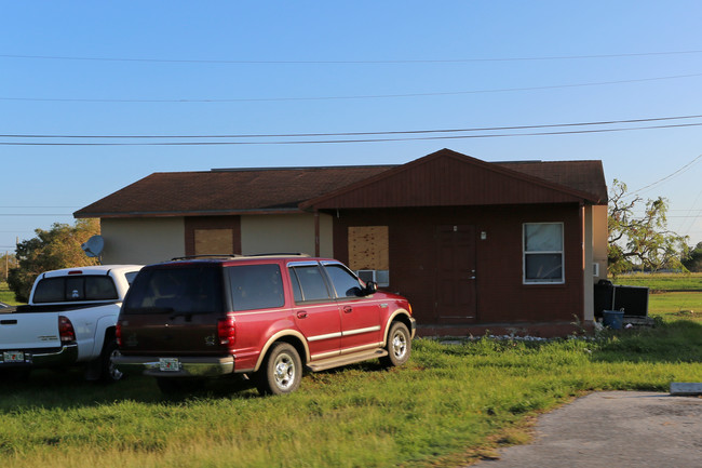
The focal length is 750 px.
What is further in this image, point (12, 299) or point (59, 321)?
point (12, 299)

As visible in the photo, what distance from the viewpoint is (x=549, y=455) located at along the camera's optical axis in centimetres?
623

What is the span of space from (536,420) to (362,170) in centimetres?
1577

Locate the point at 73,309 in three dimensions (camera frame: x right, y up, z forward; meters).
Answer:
(-4.01, -1.09, 10.81)

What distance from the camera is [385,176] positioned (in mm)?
16719

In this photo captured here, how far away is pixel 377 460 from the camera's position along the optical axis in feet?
19.7

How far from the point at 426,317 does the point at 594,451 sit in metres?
11.5

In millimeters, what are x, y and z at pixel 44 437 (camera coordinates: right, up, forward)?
(-3137, -2081, 7660)

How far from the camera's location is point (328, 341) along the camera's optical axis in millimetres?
10430

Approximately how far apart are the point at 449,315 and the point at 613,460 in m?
11.7

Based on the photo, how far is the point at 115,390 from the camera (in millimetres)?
10750

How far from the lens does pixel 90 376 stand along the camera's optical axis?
36.1 feet

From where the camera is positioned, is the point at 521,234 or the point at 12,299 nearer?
the point at 521,234

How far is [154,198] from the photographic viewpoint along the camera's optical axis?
20.5m

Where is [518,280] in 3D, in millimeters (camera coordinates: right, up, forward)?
(3900, -1078, 17359)

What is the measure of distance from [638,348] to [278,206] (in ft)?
30.5

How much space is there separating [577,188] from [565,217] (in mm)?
731

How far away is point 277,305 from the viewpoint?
31.9 ft

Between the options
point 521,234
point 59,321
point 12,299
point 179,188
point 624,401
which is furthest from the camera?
point 12,299

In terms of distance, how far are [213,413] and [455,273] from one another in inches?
402

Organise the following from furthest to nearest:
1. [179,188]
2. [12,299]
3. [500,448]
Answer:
[12,299]
[179,188]
[500,448]

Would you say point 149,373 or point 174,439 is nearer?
point 174,439

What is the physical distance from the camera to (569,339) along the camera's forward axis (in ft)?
49.8
